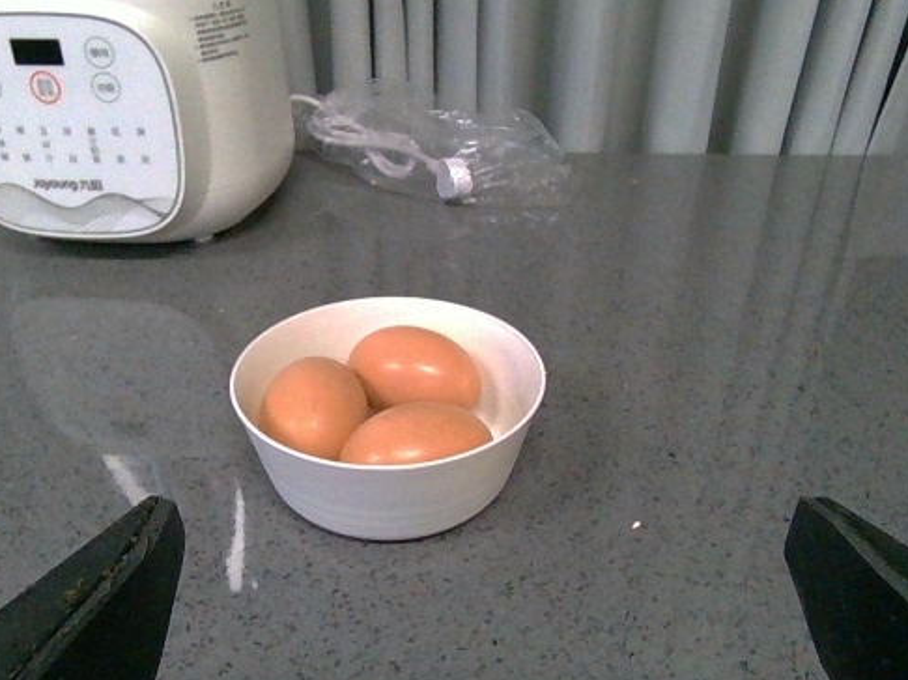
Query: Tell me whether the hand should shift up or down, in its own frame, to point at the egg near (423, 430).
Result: down
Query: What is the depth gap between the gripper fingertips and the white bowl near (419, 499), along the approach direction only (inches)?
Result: about 4.3in
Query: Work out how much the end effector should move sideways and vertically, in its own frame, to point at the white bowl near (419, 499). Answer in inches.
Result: 0.2in left, then 3.7in down
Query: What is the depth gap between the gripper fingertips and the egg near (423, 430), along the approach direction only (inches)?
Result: about 5.1in
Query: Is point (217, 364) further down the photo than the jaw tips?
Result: no
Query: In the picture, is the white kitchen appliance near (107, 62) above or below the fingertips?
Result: above
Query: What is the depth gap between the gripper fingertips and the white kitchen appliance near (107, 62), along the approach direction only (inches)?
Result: about 13.8in
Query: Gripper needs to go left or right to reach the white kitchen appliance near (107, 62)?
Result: left
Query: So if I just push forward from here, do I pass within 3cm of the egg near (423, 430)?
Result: no
